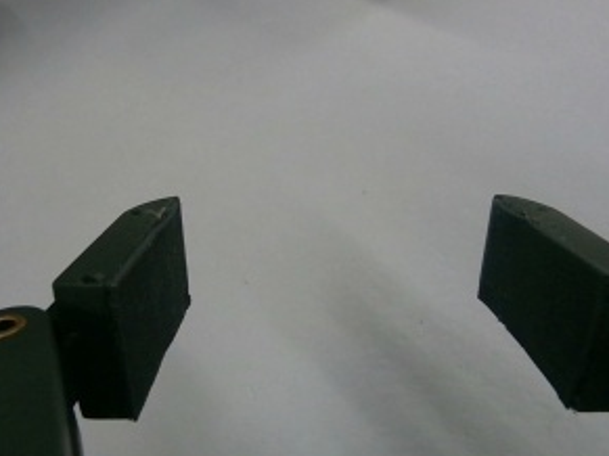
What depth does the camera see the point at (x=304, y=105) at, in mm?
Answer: 220 millimetres
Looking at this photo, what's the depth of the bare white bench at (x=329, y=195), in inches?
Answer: 7.4 inches
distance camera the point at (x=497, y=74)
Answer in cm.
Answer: 21.0 centimetres
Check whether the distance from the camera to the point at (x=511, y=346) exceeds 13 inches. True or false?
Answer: False
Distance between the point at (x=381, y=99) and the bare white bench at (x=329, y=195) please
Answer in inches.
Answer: 2.3 inches
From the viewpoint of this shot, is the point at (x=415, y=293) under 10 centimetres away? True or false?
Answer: False
